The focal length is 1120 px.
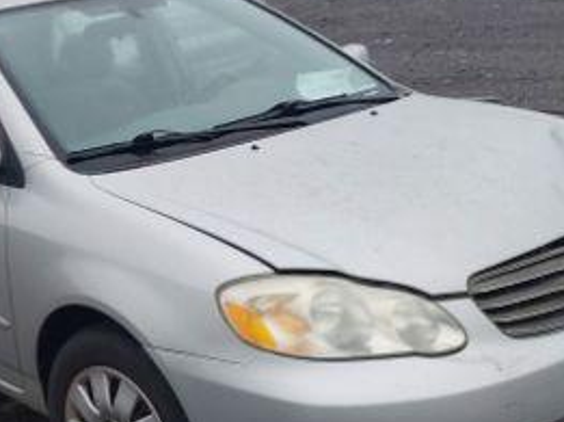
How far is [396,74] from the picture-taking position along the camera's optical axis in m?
12.4

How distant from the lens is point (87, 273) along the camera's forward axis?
323cm

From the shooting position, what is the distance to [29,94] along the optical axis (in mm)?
3756

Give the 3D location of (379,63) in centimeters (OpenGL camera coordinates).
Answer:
(112, 171, -1354)

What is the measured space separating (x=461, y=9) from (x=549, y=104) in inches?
404

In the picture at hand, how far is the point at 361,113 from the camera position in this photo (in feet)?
13.5

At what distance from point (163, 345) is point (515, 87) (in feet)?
26.5

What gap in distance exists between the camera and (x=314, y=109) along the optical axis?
163 inches

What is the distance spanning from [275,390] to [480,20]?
1498 cm

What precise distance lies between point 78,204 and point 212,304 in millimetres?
649

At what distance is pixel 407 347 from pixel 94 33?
1899 mm

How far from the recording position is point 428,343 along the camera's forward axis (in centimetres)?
291

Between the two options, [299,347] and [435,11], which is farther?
[435,11]

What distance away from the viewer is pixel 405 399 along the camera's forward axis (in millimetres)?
2810

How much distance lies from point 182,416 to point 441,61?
10.5 metres

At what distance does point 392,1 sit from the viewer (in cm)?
2330

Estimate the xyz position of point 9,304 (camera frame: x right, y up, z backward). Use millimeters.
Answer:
(-889, -301, -3575)

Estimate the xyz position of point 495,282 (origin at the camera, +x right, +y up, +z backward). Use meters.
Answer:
(0.57, -0.19, -3.07)

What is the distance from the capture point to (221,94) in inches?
162
